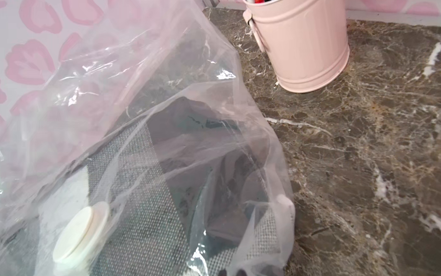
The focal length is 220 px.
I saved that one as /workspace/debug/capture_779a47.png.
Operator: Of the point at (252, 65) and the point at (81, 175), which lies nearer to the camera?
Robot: The point at (81, 175)
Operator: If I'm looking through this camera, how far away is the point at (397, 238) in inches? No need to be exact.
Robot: 6 inches
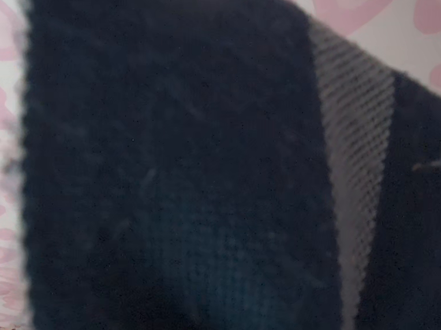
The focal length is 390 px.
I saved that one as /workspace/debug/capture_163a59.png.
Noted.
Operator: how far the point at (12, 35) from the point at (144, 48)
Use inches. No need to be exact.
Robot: 11 inches
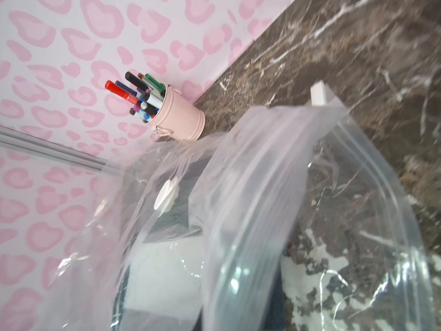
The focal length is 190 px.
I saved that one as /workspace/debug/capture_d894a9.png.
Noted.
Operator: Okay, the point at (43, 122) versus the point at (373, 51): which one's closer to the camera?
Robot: The point at (373, 51)
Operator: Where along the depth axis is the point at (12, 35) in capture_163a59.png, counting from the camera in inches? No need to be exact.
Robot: 12 inches
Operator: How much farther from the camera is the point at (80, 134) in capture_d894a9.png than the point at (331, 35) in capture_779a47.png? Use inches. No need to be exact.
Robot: 13 inches
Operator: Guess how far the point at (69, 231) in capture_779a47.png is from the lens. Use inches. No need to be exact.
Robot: 7 inches
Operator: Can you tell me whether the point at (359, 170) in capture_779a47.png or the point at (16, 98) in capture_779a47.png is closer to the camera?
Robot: The point at (359, 170) in capture_779a47.png
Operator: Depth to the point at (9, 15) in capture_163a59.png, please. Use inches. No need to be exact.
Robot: 12 inches
